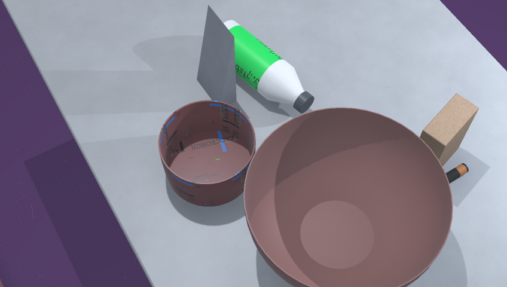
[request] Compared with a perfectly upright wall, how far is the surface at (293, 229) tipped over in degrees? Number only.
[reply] 55
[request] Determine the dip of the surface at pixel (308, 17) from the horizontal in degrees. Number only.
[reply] 0
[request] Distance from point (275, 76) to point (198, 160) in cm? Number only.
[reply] 16.0
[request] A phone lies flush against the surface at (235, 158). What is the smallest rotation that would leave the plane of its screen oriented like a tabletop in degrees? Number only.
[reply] 0
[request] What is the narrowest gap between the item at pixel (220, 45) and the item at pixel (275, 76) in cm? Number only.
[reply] 0.8
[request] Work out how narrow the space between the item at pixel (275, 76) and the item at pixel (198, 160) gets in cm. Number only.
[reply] 6.4
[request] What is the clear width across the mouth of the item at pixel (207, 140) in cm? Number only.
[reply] 12.3
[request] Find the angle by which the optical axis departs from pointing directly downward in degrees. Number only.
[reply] 30
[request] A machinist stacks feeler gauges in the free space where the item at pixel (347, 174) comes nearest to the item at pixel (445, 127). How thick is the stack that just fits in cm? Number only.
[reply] 2.0
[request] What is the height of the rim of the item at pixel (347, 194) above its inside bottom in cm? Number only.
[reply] 11.8
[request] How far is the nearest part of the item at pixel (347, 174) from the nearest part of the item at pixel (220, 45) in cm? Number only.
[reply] 13.0
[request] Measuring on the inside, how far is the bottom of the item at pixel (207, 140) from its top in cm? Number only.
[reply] 7.0
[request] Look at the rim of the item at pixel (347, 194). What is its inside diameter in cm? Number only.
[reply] 24.1
